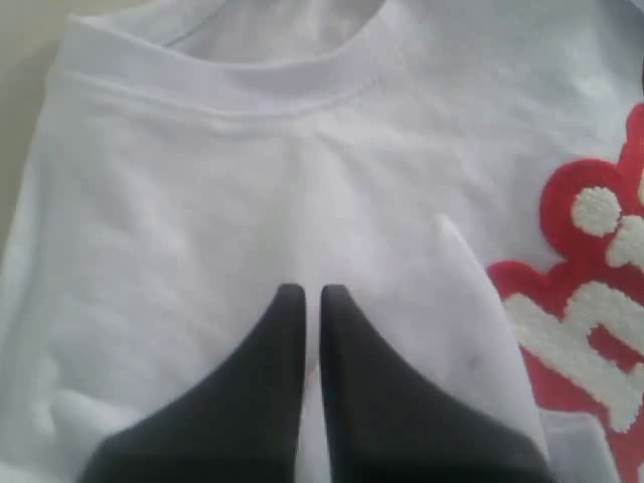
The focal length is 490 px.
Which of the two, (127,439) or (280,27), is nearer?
(127,439)

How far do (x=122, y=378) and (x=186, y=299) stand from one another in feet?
0.091

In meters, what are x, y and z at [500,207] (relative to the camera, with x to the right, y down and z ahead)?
(0.066, -0.004, 0.183)

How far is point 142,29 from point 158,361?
10.4 centimetres

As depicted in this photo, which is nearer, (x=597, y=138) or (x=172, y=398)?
(x=172, y=398)

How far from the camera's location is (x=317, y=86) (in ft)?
0.571

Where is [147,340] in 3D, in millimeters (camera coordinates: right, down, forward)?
(-51, 36, 147)

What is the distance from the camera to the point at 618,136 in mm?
197

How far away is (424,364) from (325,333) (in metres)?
0.080

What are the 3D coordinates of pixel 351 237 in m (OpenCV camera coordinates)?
(0.011, 0.006, 0.167)

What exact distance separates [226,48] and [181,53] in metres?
0.015

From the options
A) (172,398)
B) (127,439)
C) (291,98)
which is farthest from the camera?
(291,98)

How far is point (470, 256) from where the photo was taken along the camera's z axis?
0.176 m

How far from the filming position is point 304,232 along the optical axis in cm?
16.3

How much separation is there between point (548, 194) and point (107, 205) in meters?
0.153

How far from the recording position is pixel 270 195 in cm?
16.4

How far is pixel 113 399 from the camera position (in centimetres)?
14.1

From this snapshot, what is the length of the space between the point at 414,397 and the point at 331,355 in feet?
0.062

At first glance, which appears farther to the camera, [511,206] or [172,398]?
[511,206]

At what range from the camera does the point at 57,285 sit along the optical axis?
14.4 centimetres

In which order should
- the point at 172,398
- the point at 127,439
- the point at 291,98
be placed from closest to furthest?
1. the point at 127,439
2. the point at 172,398
3. the point at 291,98

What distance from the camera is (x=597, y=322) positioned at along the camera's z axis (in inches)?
7.25

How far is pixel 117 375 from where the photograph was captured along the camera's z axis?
143mm
